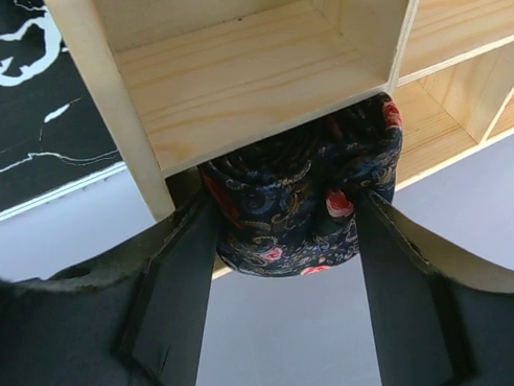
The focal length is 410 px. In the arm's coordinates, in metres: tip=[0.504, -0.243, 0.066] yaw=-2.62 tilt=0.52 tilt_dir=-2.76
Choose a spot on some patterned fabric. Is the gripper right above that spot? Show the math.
Patterned fabric: at (285, 190)
Spot straight below the gripper: (286, 193)
Gap right in the image ≈ -0.007 m
Gap up in the image ≈ 0.027 m
Image right, in the arm's axes = (cos(yaw), sin(yaw)) = (cos(-2.62), sin(-2.62)) = (-0.867, -0.498)
Image up, in the arm's axes = (-sin(yaw), cos(yaw)) = (0.498, -0.867)
Move = gap right × image right + gap up × image up = -0.007 × (-0.867, -0.498) + 0.027 × (0.498, -0.867) = (0.020, -0.020) m
New position = tip + move = (0.504, -0.243) + (0.020, -0.020) = (0.524, -0.263) m
Distance to move = √(0.020² + (-0.020)²) = 0.028 m
Lined up (within 0.02 m)? 0.028 ≥ 0.02, so no
